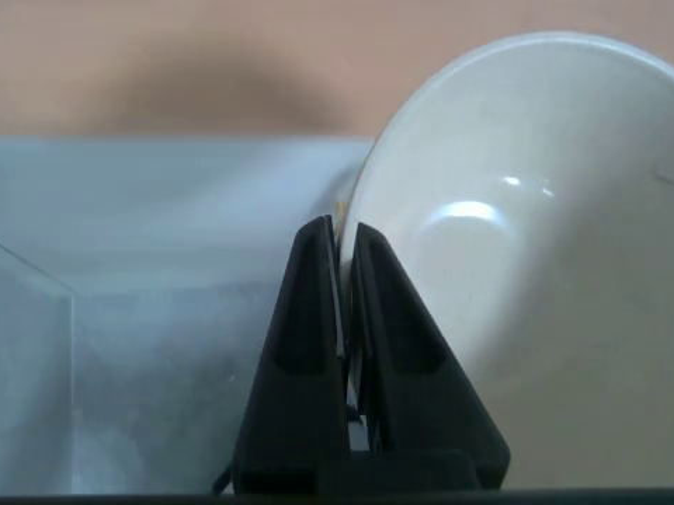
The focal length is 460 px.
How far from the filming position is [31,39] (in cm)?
24.2

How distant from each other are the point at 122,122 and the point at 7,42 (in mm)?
73

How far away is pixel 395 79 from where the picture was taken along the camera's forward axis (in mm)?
299

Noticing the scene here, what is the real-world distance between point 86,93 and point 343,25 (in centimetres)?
15.9

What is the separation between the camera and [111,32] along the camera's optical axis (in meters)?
0.256

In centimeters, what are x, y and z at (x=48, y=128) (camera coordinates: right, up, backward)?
(-15.7, 6.8, -24.0)

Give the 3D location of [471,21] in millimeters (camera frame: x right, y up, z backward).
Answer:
(91, 157, -320)

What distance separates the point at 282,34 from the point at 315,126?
61mm

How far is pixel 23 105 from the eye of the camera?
23.8 centimetres

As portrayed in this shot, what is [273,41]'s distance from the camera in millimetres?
279

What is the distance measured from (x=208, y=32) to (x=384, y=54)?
11.1cm

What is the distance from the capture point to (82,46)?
25.0 centimetres

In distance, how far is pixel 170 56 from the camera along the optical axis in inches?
10.44

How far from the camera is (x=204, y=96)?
0.266 metres

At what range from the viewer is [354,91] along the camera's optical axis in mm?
290

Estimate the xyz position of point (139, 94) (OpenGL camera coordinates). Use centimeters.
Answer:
(-11.3, 9.1, -25.7)
